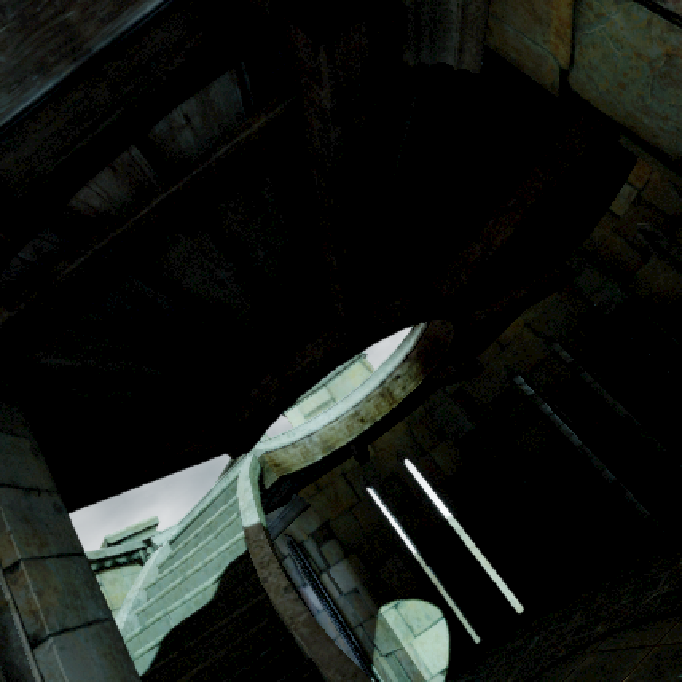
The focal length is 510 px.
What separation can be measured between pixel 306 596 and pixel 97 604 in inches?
374

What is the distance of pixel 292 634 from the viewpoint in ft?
15.9

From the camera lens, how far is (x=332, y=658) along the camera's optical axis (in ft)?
14.9

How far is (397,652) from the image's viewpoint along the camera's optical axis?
908 cm

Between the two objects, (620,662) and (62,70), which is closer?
(62,70)

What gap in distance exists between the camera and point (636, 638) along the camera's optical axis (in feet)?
19.7

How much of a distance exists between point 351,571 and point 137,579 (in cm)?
415

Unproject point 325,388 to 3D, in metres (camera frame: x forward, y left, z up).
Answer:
(11.20, 0.43, -1.10)

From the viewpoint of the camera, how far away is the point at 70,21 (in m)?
1.94

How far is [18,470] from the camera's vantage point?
229 centimetres

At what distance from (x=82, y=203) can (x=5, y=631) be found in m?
1.84

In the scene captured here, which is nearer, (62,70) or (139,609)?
(62,70)

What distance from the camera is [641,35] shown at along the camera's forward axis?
1997mm

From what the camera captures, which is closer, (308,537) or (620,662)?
(620,662)

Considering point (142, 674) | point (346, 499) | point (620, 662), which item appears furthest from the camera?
point (346, 499)

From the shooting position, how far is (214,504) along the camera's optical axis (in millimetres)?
7411

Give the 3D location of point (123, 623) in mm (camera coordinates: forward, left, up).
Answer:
(6012, 2837, -3676)

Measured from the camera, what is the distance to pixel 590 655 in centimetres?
628

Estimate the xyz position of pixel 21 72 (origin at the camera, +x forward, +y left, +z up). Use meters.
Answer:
(1.94, 1.27, 1.05)

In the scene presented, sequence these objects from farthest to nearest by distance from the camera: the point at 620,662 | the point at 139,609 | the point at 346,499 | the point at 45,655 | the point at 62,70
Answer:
the point at 346,499
the point at 139,609
the point at 620,662
the point at 62,70
the point at 45,655

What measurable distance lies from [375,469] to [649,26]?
30.4 feet

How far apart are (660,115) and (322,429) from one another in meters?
6.38

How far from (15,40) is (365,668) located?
1107 cm
